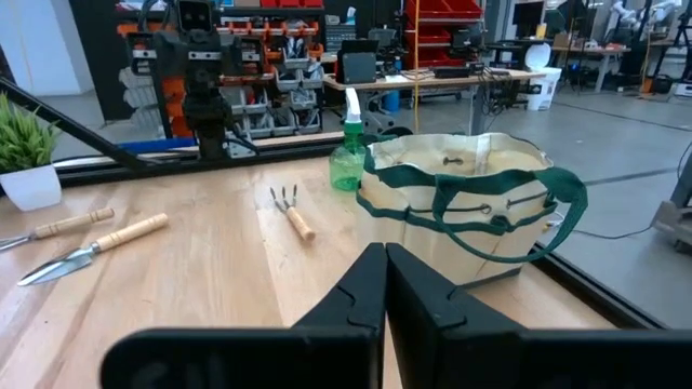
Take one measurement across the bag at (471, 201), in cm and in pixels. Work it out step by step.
Actual size ≈ 14.9 cm
Edges: (470, 137), (473, 282)
Size in pixels = sqrt((473 - 470)^2 + (282 - 137)^2) = 145 px
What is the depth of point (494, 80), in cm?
265.6
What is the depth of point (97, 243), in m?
0.447
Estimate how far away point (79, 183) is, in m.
0.645
